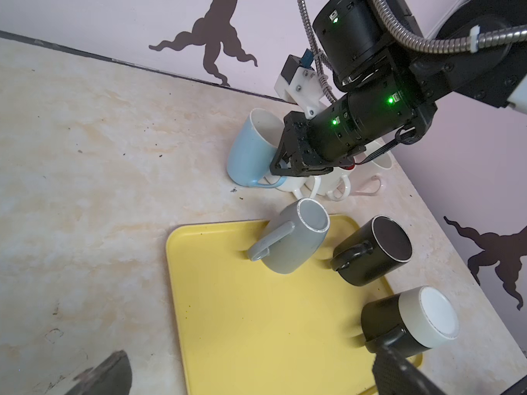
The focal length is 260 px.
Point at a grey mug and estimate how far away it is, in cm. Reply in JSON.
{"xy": [292, 236], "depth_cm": 34.6}
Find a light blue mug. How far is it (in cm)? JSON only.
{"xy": [259, 137], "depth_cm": 37.3}
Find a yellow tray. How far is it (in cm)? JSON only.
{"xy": [277, 358], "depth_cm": 33.5}
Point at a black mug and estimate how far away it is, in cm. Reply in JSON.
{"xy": [375, 251], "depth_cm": 38.7}
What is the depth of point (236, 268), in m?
0.378
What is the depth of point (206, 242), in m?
0.382
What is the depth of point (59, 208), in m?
0.328
